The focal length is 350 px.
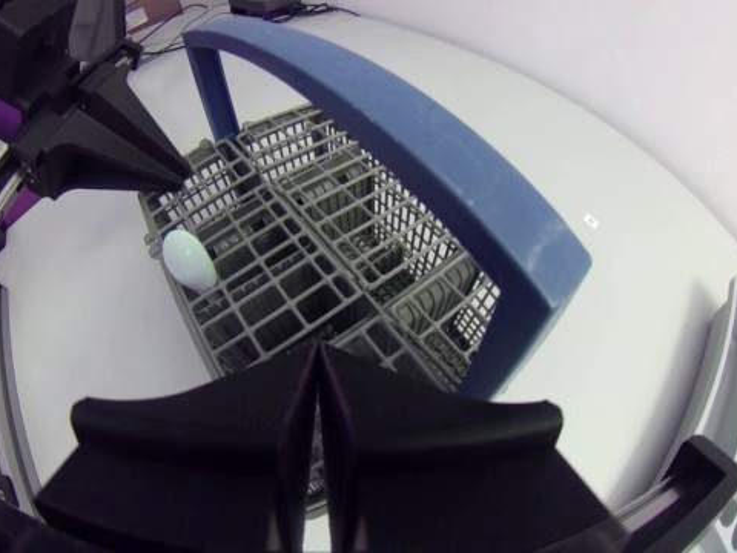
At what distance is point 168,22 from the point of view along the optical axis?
2.897 ft

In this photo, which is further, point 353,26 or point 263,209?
point 353,26

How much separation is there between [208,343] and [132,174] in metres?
0.11

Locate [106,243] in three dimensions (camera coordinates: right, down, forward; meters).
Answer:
(-0.300, -0.035, 0.319)

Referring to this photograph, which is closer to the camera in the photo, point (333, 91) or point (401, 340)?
point (333, 91)

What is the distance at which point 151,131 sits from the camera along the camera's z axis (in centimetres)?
15.1

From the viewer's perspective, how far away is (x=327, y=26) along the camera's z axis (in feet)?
2.12

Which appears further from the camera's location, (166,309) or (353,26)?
(353,26)

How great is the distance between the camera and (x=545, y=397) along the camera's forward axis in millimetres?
238

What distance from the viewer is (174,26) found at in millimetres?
823

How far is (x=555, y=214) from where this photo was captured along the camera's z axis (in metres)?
0.06

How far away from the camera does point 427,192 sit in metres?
0.06

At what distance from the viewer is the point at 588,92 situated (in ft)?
1.47

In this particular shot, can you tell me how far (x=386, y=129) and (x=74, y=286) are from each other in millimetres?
400

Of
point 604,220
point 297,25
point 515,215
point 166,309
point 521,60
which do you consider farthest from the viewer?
point 297,25

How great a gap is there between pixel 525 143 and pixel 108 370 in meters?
0.53

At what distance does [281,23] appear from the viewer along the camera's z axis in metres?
0.69

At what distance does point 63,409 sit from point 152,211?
9.18 inches

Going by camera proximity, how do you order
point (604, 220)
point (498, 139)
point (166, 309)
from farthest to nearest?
1. point (498, 139)
2. point (604, 220)
3. point (166, 309)

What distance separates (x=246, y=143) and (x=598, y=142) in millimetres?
490

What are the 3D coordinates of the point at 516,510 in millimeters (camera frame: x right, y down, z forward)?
(19, 29, 33)

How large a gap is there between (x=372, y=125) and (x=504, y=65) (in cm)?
65.8

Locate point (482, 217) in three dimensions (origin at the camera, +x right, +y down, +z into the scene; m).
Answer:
(0.019, -0.009, 0.055)
